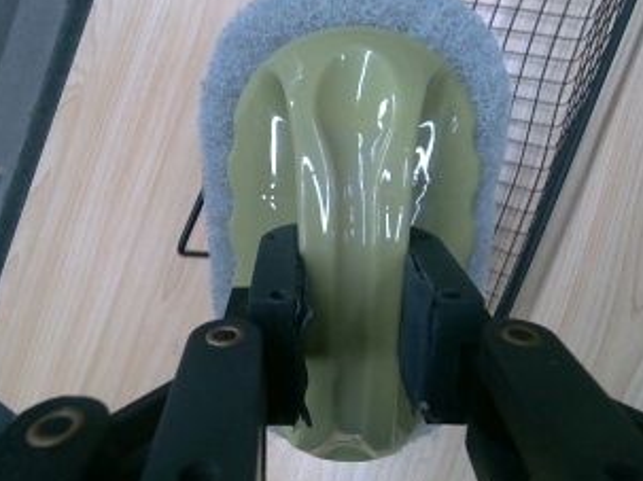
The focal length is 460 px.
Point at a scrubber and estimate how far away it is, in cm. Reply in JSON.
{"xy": [353, 115], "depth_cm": 9.0}
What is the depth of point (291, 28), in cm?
11.0
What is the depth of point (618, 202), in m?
0.25
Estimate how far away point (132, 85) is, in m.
0.39
